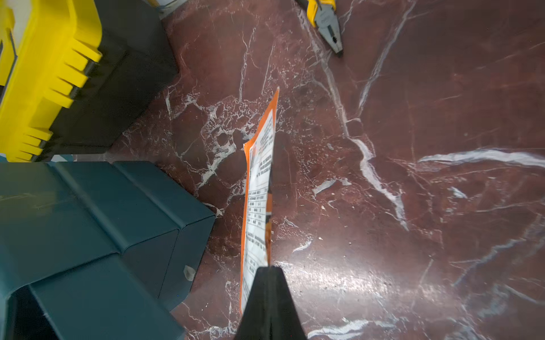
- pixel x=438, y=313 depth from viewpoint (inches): 8
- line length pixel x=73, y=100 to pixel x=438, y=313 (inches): 22
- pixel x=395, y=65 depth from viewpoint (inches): 8
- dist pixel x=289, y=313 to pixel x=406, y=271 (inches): 9
